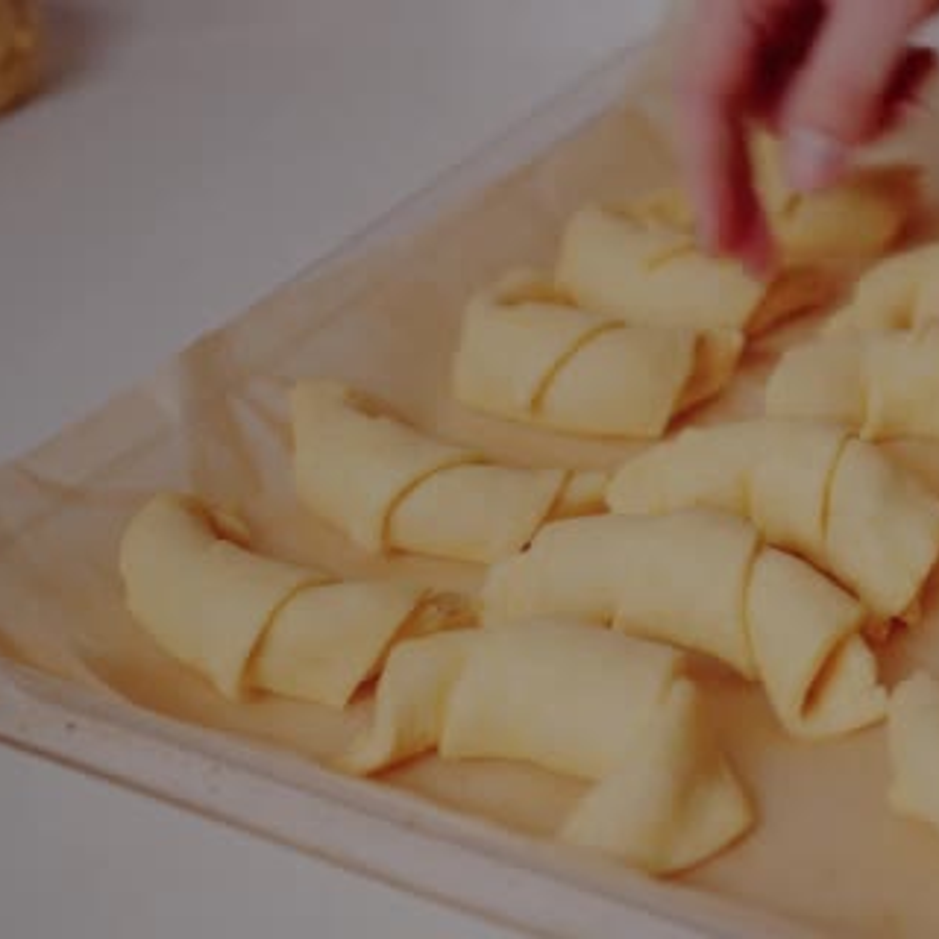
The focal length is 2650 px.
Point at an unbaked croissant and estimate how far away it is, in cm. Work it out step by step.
Pixel: (570, 732)
Edge pixels: (388, 664), (752, 811)
Size in pixels = √((752 - 388)² + (811 - 664)²) = 393 px
Physical size ≈ 8.8 cm
Distance from the camera = focal length × physical size / size in pixels = 2650 × 8.8 / 393 = 59.3 cm
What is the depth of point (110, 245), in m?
0.796
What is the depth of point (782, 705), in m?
0.610
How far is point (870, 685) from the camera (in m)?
0.611
